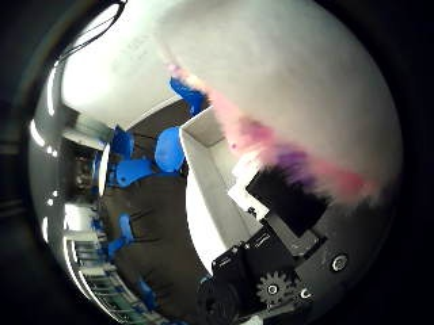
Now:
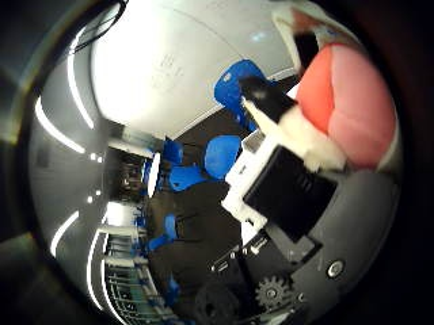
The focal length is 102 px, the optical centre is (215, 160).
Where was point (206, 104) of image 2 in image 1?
[163, 94]
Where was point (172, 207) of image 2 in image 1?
[127, 206]
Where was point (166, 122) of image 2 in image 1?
[120, 110]
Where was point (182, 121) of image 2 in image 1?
[137, 109]
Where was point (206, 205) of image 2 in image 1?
[157, 201]
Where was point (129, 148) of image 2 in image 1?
[82, 139]
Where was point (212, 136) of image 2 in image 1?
[166, 126]
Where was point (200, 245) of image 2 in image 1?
[159, 244]
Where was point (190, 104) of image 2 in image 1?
[148, 92]
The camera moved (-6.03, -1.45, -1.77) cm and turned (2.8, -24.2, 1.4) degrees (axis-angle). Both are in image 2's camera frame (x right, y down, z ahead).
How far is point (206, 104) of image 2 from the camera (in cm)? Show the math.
Same point in image 1: (163, 94)
Lens distortion: too large to triangulate
Depth: about 215.1 cm
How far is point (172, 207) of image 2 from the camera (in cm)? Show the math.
Same point in image 1: (127, 206)
Lens distortion: too large to triangulate
Depth: about 259.6 cm
